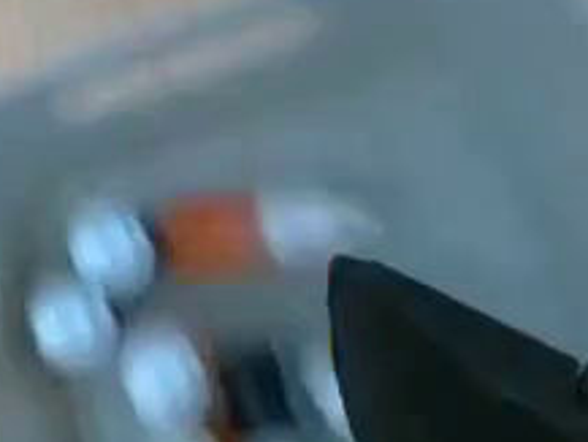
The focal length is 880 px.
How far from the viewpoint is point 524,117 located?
0.701 ft

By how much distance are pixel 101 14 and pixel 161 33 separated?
0.276 feet

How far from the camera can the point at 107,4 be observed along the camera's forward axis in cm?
23.5

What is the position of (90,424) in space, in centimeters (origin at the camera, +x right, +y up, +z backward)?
(-5.2, -5.2, -22.4)

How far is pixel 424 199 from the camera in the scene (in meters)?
0.228

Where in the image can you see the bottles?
[136,353]

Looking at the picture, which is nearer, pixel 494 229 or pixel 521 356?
pixel 521 356

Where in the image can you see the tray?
[502,66]

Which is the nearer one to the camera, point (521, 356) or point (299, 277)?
point (521, 356)

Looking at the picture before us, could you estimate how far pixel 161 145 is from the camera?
0.732 ft

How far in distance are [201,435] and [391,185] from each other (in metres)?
0.076

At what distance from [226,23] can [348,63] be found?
0.059m

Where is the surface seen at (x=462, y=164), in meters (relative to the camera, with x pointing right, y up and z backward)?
(0.039, 0.014, -0.227)

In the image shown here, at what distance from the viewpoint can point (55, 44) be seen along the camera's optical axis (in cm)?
23.6

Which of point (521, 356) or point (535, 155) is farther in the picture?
point (535, 155)

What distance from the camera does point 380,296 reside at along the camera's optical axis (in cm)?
9.9

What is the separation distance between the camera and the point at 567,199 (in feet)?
0.718

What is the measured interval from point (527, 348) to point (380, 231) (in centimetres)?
14.0

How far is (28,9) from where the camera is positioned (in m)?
0.236
